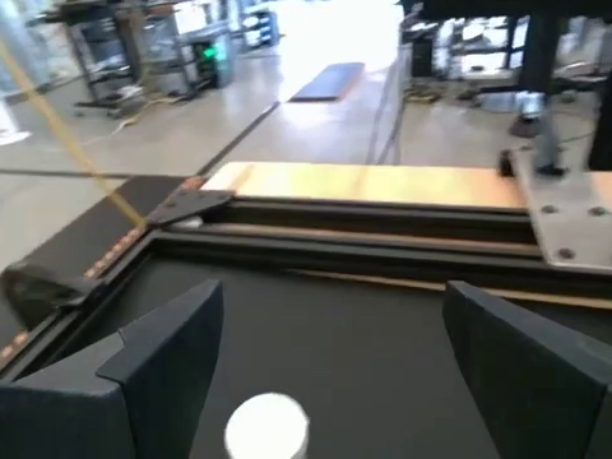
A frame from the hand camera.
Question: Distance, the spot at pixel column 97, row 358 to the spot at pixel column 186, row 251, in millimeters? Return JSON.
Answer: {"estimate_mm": 254}

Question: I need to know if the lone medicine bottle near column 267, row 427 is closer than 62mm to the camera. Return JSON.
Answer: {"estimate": false}

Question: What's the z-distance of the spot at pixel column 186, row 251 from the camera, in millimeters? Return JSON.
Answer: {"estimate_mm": 313}

